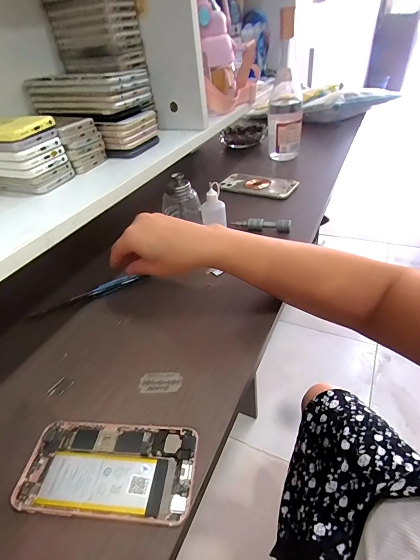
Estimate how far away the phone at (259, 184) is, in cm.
62.8
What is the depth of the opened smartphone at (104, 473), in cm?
25.2
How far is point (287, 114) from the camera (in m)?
0.671
